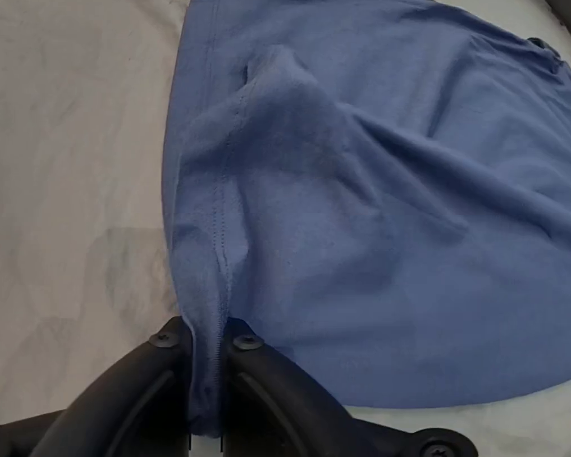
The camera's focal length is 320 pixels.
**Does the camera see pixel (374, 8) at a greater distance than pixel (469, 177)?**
Yes.

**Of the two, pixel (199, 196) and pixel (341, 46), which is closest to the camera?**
Pixel (199, 196).

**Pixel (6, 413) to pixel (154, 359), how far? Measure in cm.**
About 9.8 cm.

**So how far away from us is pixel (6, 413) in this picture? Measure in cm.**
About 8.9 cm.

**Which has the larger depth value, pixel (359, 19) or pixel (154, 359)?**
Pixel (359, 19).

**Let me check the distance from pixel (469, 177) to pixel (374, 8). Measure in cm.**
About 17.6 cm.

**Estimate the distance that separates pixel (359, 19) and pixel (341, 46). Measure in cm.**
About 5.0 cm.

